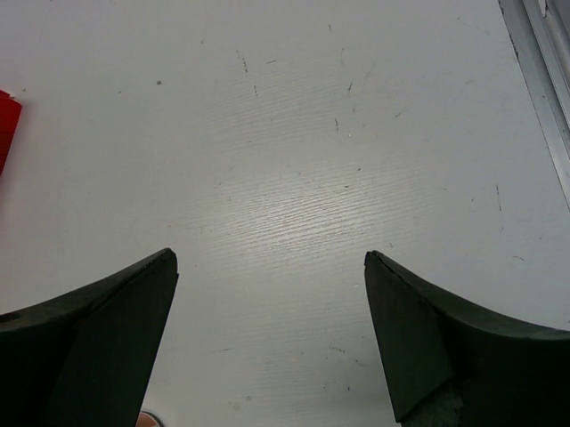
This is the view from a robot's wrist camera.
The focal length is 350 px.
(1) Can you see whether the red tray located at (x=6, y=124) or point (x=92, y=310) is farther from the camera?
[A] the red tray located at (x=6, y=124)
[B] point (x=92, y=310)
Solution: [A]
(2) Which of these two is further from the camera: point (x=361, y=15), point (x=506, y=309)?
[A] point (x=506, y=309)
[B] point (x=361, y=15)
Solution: [B]
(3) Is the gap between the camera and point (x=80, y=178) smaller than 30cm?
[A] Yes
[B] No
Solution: [B]
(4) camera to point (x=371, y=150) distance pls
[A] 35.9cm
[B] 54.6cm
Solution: [A]
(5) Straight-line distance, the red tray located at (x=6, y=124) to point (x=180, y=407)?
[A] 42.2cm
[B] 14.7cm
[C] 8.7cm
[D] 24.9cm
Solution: [A]
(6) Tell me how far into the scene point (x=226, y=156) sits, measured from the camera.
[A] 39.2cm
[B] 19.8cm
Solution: [A]
